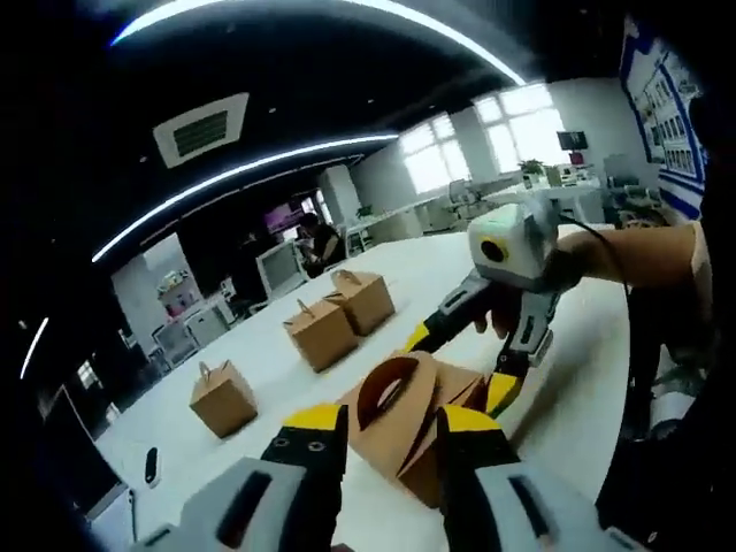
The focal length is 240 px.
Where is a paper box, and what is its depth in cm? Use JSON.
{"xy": [320, 332], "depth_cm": 39.3}
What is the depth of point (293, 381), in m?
0.40
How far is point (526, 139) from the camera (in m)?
3.13
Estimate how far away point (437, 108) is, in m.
3.86
